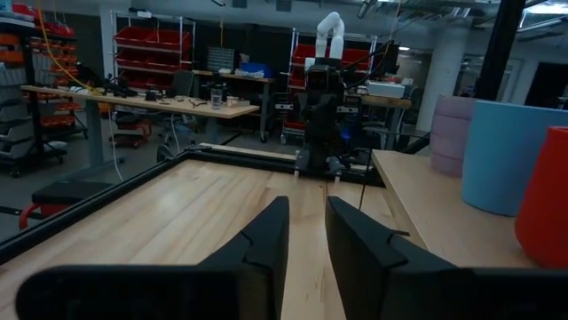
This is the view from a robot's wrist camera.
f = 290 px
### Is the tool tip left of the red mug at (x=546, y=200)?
yes

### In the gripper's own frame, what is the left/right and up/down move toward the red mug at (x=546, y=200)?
The sideways and vertical offset from the gripper's axis to the red mug at (x=546, y=200) is 16.1 centimetres to the right and 3.2 centimetres down.

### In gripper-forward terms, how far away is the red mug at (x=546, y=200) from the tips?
The approach depth from the fingertips to the red mug at (x=546, y=200) is about 7.2 centimetres.

